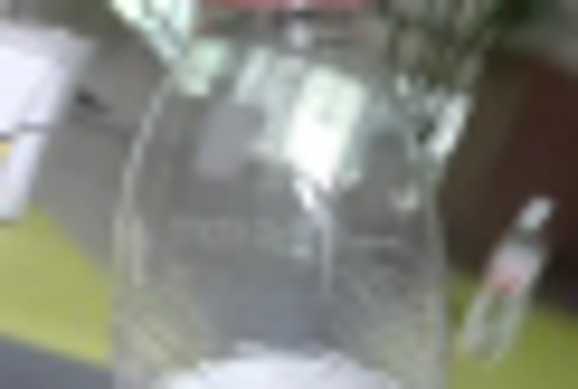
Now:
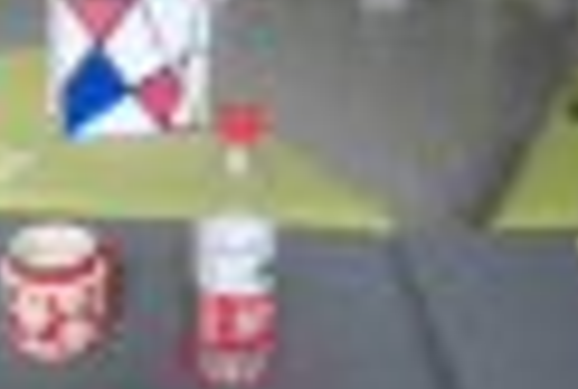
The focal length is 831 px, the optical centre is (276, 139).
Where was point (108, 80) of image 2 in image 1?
out of view
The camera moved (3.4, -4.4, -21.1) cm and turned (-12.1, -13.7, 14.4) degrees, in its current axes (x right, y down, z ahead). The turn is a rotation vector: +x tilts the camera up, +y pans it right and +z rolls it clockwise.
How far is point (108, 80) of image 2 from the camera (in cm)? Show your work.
Same point in image 1: out of view, so can't triangulate
Depth by eye ≈ 113.9 cm
